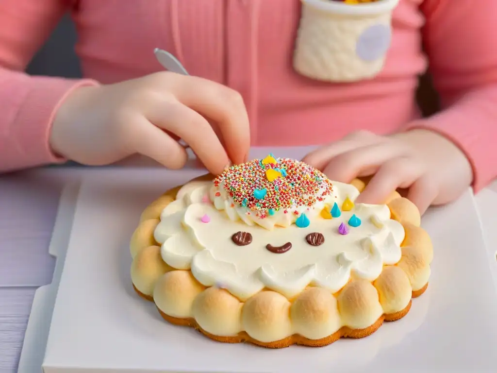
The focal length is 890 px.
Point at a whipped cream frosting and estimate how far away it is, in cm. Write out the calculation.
Position in the image: (275, 232)
Opposite edges: (154, 234), (398, 246)
Span in pixels = √((398 − 154)² + (246 − 234)²) = 244 px
Actual span ≈ 15.2 cm
Depth = focal length × actual span ÷ span in pixels = 890 × 15.2 ÷ 244 = 55.4 cm
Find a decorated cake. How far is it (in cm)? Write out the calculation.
Position in the image: (279, 256)
Opposite edges: (130, 246), (428, 262)
Span in pixels = √((428 − 130)² + (262 − 246)²) = 298 px
Actual span ≈ 18.3 cm
Depth = focal length × actual span ÷ span in pixels = 890 × 18.3 ÷ 298 = 54.7 cm
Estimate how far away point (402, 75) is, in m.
0.74
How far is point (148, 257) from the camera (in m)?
0.56
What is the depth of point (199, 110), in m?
0.61
